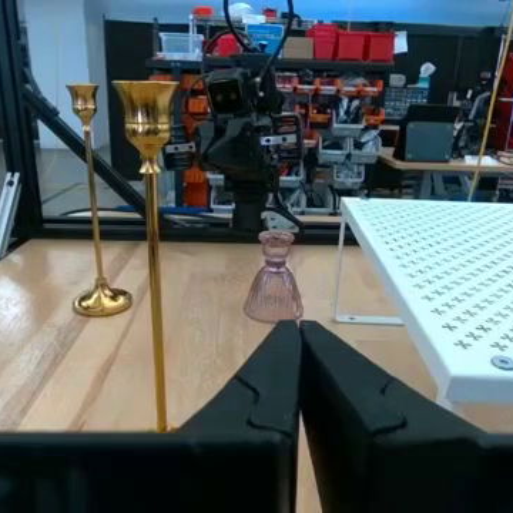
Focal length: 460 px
Distance from the fingertips to the pink vase: 40 cm.
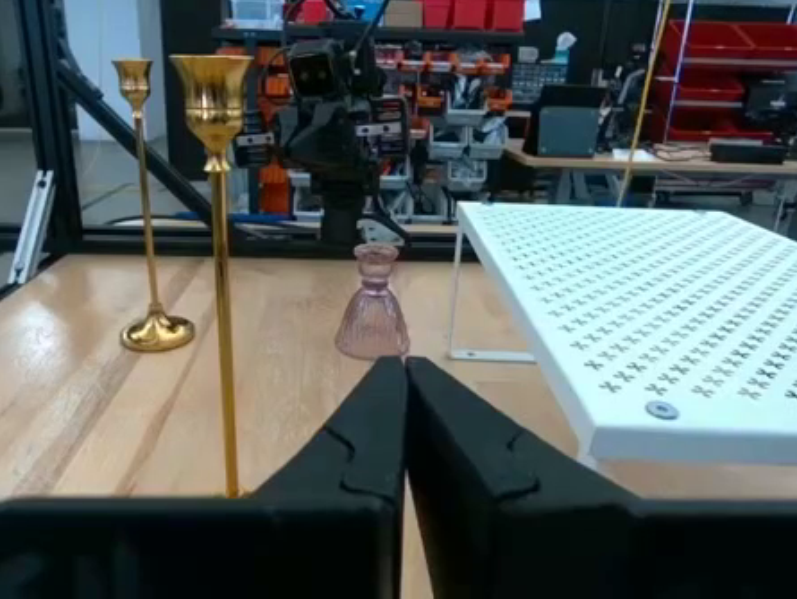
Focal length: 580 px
Distance from the fingertips to the gold holder at (158, 332): 45 cm.
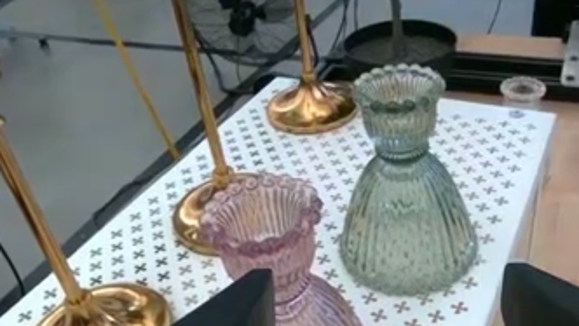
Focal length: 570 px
Distance from the fingertips to the shiny brass candlestick at (108, 318): 18 cm.
